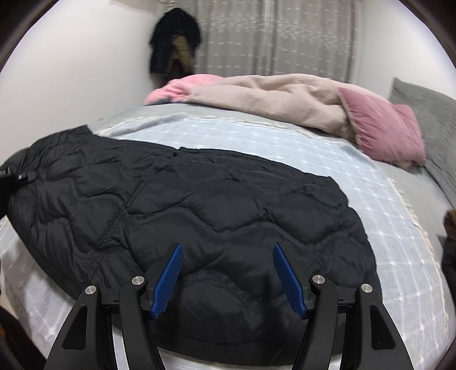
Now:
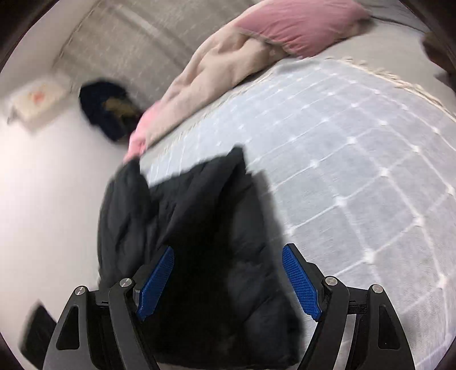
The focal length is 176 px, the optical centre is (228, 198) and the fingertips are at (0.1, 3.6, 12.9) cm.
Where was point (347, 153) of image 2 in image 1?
[376, 238]
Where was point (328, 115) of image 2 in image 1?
[370, 207]
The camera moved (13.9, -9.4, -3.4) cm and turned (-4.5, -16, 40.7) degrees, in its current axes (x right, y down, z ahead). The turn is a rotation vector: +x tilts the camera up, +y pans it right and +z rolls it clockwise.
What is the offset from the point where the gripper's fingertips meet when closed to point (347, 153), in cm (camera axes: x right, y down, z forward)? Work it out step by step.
Same point in image 1: (376, 238)
Lens distortion: too large to triangulate
Estimated depth ≈ 17.2 cm
Right of the camera ≈ 14.4 cm
Down from the camera ≈ -5.5 cm
Offset = (right, down, depth) - fingertips = (14.4, -5.5, 17.2) - (0.1, 3.6, 12.9) = (14.3, -9.1, 4.3) cm
Between the fingers? no
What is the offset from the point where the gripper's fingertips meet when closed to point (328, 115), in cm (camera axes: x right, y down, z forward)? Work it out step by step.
Same point in image 1: (370, 207)
Lens distortion: too large to triangulate
Estimated depth ≈ 22.3 cm
Right of the camera ≈ 15.8 cm
Down from the camera ≈ -13.3 cm
Offset = (right, down, depth) - fingertips = (15.8, -13.3, 22.3) - (0.1, 3.6, 12.9) = (15.7, -16.9, 9.4) cm
Between the fingers? no
